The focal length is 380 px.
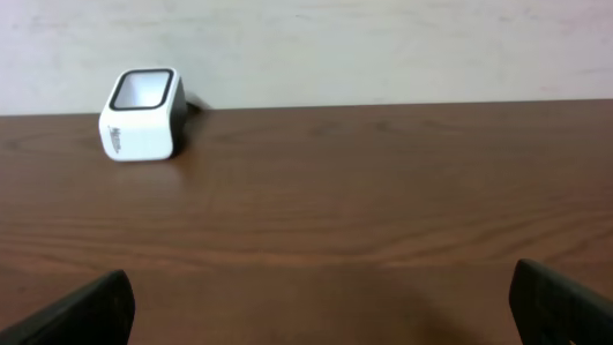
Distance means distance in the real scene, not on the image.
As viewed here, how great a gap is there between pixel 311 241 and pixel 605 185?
0.327 metres

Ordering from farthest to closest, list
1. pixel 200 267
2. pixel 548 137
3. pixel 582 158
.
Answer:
pixel 548 137 > pixel 582 158 > pixel 200 267

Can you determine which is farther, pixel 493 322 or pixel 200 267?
pixel 200 267

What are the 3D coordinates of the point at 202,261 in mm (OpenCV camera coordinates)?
(-91, 78, 331)

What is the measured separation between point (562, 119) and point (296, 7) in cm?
42.2

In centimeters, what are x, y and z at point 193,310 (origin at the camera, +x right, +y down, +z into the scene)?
(-8.6, 10.5, 28.8)

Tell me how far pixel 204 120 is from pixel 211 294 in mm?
344

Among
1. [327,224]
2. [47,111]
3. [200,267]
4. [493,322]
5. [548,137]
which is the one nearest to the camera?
[493,322]

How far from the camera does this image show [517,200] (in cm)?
38.1

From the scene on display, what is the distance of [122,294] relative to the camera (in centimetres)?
9.0

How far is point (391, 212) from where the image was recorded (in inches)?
14.72

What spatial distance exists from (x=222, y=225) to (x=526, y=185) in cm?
32.7

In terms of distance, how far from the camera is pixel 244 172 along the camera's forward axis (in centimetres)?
45.0

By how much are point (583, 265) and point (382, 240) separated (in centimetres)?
16.4

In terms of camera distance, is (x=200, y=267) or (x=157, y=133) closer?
(x=200, y=267)

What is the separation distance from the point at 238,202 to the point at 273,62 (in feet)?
0.870

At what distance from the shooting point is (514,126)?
52.0cm

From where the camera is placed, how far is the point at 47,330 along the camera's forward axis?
6.6cm

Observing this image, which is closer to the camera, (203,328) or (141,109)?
(203,328)

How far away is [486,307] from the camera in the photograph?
276 millimetres

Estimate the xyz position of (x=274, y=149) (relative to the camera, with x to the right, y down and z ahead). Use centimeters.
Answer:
(-4.2, -3.1, 49.4)

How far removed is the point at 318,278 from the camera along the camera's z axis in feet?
1.010

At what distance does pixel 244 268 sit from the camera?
0.322 metres
